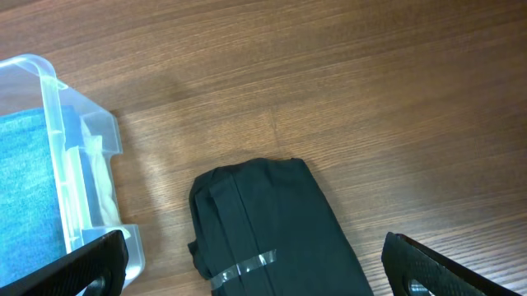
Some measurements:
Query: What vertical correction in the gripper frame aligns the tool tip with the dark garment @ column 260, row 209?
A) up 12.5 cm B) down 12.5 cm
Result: B)
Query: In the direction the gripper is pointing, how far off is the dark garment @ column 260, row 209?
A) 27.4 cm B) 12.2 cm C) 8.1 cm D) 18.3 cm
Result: D)
